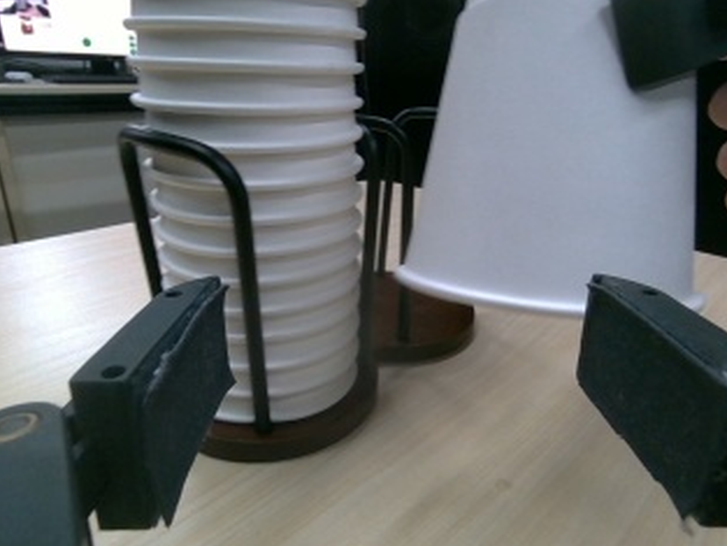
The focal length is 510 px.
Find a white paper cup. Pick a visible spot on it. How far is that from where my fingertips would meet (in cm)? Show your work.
Where the fingertips would meet: at (398, 308), depth ~ 11.4 cm
White paper cup: at (563, 147), depth ~ 12.4 cm
Ahead = object depth - fingertip depth = 12.4 - 11.4 = 1.0 cm
Right of the fingertips ~ 4.2 cm
Down from the fingertips ~ -3.9 cm
Distance = sqrt(ahead**2 + right**2 + down**2) = sqrt(1.0**2 + 4.2**2 + (-3.9)**2) = 5.8 cm
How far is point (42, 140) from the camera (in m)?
1.28
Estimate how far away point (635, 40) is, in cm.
11.6
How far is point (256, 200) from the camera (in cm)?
17.5
